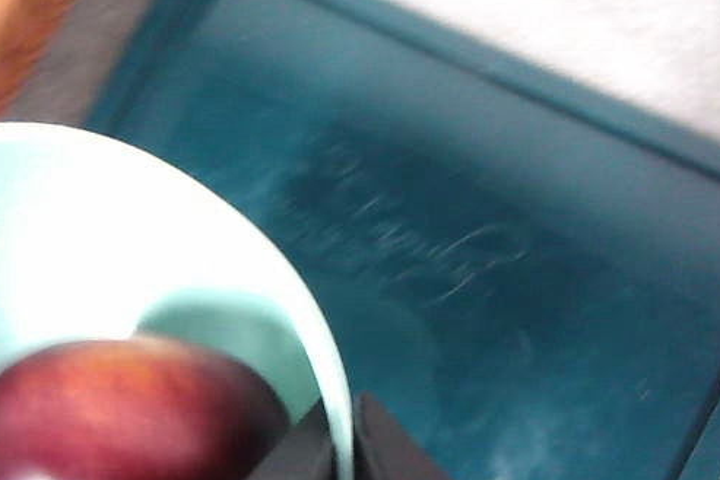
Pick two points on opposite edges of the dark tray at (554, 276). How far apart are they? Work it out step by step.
Real span ≈ 13.5 cm
Edges: (356, 390), (528, 65)
Span in the image = √((528 − 356)² + (390 − 65)²) = 368 px
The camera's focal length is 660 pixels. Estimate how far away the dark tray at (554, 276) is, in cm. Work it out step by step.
Depth = focal length × real span ÷ span in the image = 660 × 13.5 ÷ 368 = 24.2 cm
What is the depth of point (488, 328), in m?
0.23
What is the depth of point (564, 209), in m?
0.23
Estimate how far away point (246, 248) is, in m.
0.11
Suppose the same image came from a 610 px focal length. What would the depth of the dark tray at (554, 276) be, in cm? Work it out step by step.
Depth = focal length × real span ÷ span in the image = 610 × 13.5 ÷ 368 = 22.4 cm
